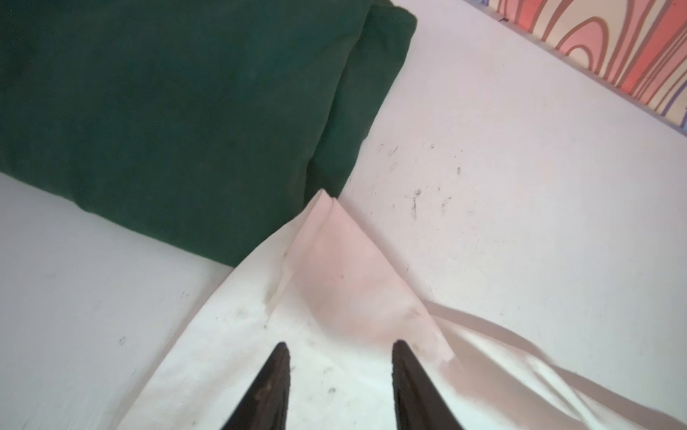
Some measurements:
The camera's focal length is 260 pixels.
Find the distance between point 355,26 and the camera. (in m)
0.175

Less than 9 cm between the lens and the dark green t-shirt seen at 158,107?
No.

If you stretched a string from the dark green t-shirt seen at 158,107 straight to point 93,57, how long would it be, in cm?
3.7

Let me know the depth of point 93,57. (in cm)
12.8

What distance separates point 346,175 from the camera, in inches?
7.5

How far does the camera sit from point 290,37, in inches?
6.2

